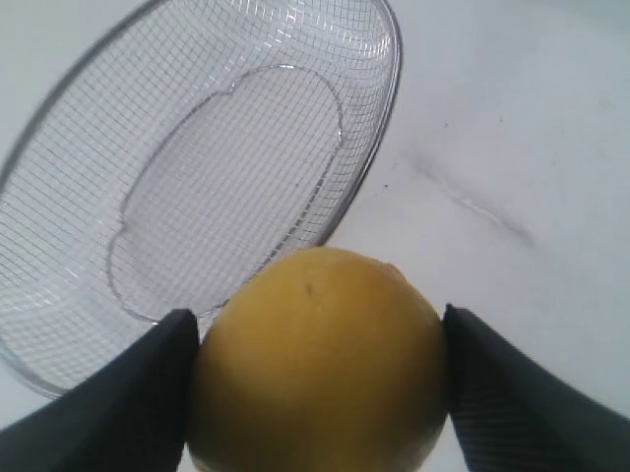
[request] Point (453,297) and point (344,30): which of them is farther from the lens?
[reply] point (344,30)
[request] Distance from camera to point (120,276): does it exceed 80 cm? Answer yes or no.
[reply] no
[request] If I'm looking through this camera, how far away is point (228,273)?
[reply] roughly 31.3 cm
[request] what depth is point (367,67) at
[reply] roughly 31.9 cm
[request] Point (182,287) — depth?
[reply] roughly 31.7 cm
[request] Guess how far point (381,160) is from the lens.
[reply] roughly 32.3 cm
